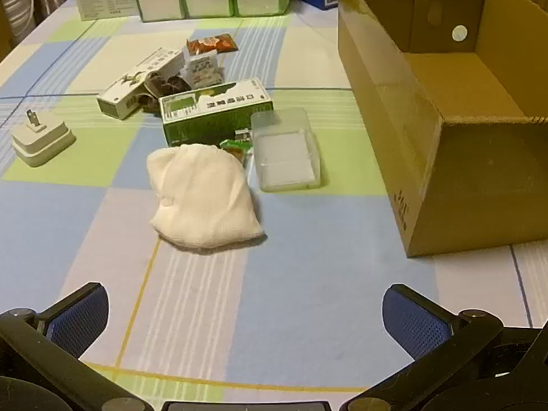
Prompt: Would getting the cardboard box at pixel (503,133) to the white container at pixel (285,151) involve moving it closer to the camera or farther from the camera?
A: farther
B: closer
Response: A

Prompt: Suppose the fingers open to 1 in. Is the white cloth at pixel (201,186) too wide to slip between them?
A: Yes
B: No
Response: A

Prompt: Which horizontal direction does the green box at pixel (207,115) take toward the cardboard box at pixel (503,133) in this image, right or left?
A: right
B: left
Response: A

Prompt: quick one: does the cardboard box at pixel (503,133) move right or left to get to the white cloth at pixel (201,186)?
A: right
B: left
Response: B

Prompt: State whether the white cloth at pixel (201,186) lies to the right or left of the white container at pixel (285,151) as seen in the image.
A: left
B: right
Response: A

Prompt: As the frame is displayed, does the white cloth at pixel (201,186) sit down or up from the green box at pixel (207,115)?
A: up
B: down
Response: B

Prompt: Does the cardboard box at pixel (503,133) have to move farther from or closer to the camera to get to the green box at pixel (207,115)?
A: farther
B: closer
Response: A

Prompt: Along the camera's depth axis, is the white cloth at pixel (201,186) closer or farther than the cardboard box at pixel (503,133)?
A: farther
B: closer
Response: A

